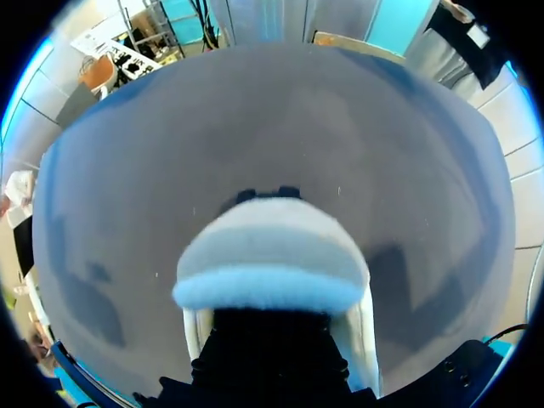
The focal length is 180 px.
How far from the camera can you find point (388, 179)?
14.9 cm

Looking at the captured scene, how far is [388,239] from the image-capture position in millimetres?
141

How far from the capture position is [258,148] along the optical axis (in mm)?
157

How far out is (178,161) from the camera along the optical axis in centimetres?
15.8

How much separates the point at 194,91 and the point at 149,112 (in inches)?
2.69

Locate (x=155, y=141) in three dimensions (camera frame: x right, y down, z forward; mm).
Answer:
(-131, -76, 164)

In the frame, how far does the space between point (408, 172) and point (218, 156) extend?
198 mm

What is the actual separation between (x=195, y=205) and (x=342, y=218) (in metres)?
0.129

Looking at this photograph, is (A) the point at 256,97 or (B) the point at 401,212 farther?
(A) the point at 256,97

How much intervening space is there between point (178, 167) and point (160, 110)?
97 mm

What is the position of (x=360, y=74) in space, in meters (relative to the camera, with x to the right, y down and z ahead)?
(0.124, -0.184, 0.173)

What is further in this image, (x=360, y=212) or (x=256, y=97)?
(x=256, y=97)

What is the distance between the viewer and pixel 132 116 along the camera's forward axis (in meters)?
0.174

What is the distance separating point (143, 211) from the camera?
0.152 meters

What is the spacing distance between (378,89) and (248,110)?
17.6 centimetres

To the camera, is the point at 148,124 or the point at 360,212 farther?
the point at 148,124

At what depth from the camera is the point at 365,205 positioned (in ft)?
0.481

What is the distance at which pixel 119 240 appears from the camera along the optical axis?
14.9 cm

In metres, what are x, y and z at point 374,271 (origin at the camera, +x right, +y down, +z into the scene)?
(0.094, 0.058, 0.137)

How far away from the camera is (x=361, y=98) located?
0.165 m

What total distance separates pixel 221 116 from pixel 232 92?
1.44 inches
